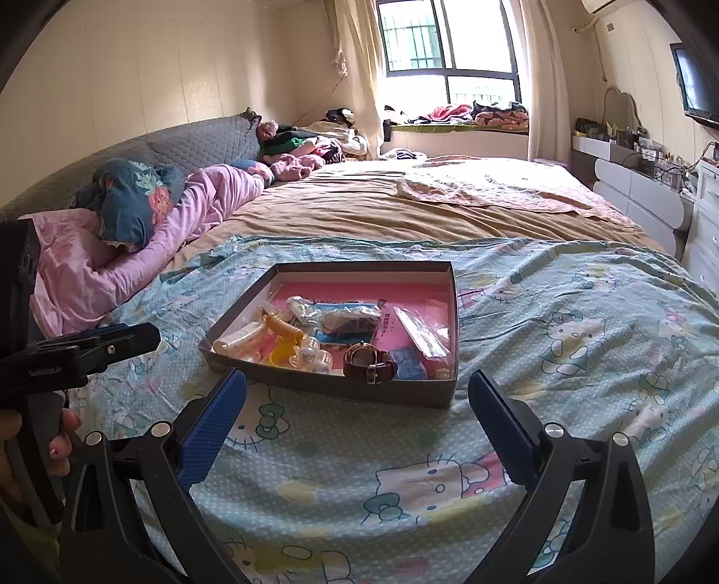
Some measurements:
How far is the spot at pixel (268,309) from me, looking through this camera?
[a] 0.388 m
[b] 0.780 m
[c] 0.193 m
[a] 0.388 m
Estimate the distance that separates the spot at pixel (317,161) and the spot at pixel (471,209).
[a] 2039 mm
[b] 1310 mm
[b] 1310 mm
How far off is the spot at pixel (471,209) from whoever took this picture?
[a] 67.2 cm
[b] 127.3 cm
[a] 67.2 cm
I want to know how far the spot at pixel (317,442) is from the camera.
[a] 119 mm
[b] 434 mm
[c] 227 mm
[c] 227 mm
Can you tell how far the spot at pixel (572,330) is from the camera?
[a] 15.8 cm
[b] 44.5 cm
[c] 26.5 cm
[c] 26.5 cm
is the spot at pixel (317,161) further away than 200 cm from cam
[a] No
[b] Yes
[a] No
